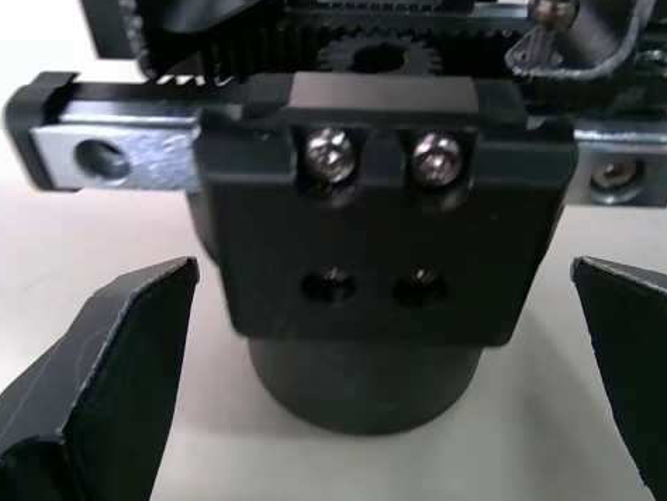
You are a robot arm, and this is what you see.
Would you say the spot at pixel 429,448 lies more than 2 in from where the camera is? yes
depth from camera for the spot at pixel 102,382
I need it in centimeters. 6.4 cm
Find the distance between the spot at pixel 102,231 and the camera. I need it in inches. 5.2 in
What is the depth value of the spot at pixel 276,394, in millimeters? 99 mm
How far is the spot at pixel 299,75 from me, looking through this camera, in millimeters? 60 mm
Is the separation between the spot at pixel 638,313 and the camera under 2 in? no
